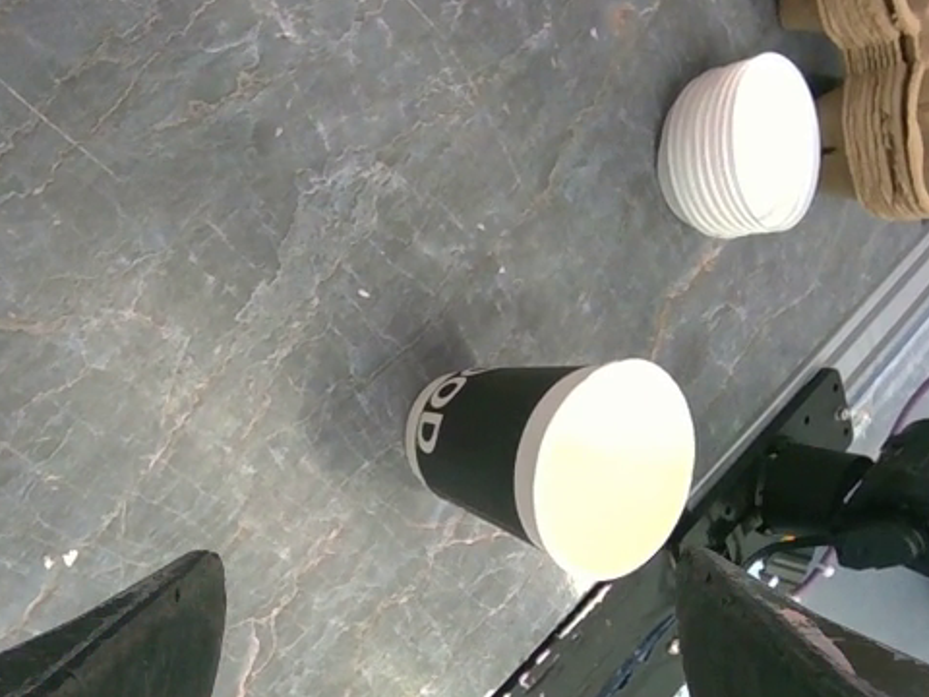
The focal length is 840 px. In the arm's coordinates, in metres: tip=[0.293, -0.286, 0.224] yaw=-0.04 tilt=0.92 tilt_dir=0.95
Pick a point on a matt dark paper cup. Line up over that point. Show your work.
Matt dark paper cup: at (548, 446)
Going straight down, the gripper lands at: (123, 440)
Gap right in the image ≈ 0.121 m
Gap up in the image ≈ -0.001 m
Image right, in the arm's axes = (cos(yaw), sin(yaw)) = (cos(-0.04), sin(-0.04)) = (0.999, -0.040)
Image up, in the arm's axes = (-sin(yaw), cos(yaw)) = (0.040, 0.999)
Move = gap right × image right + gap up × image up = 0.121 × (0.999, -0.040) + (-0.001) × (0.040, 0.999) = (0.121, -0.006) m
Goal = tip + move = (0.293, -0.286) + (0.121, -0.006) = (0.414, -0.292) m
Length of the move = √(0.121² + (-0.006)²) = 0.121 m
Lined up before moving (within 0.02 m)? 0.121 ≥ 0.02, so no
